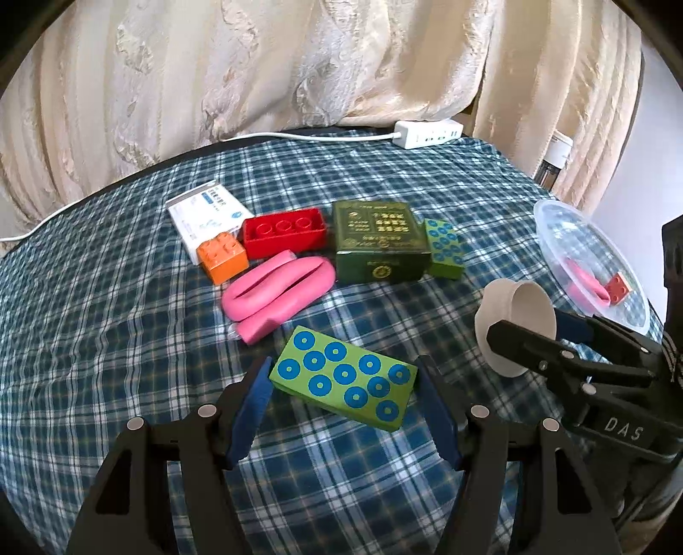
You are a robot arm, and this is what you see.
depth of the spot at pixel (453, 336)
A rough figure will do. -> 17cm.
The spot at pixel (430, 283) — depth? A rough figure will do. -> 20cm.
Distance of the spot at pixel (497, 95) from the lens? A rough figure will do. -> 42cm.
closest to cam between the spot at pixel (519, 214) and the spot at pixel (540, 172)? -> The spot at pixel (519, 214).
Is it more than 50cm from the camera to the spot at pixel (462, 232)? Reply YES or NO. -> NO.
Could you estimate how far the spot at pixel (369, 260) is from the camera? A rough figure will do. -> 17cm.
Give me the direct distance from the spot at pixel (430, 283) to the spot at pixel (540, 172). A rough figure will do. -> 65cm.
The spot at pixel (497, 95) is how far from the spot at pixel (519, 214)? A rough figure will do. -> 42cm.
